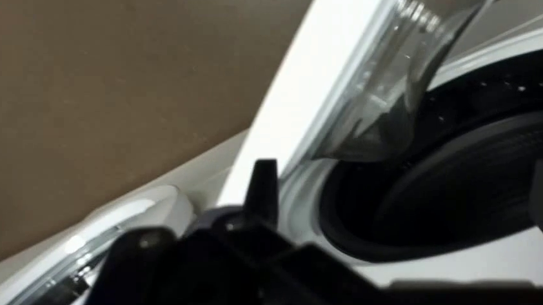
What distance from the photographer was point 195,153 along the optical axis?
1266mm

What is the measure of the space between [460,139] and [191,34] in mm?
696

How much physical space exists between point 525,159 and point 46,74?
1123mm

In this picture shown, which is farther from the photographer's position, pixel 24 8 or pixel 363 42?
pixel 24 8

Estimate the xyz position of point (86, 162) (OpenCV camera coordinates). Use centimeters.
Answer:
(-49.7, 2.5, 133.4)

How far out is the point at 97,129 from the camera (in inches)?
50.61

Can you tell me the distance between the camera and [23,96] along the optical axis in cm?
128.0

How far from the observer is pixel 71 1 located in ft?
3.78

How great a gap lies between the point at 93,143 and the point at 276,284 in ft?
4.27

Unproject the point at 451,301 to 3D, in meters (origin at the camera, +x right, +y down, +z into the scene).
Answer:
(0.035, 0.029, 0.091)

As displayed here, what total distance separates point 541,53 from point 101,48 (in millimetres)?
978

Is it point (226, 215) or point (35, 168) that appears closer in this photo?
point (226, 215)

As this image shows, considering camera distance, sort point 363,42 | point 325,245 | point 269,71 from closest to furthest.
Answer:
point 363,42 → point 325,245 → point 269,71

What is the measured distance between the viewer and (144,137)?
1.27 metres

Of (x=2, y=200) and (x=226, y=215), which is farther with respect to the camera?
(x=2, y=200)

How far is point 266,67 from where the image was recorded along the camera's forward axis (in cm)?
113.6

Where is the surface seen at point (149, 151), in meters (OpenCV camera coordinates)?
(-0.318, -0.005, 1.286)

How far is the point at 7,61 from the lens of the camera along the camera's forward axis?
1.25 m

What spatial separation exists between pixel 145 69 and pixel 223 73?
0.20 m

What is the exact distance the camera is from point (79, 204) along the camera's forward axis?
4.589ft

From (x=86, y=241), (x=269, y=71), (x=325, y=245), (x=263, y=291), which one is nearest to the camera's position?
(x=263, y=291)

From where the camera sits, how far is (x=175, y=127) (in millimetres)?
1244

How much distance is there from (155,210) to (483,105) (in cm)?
54.1
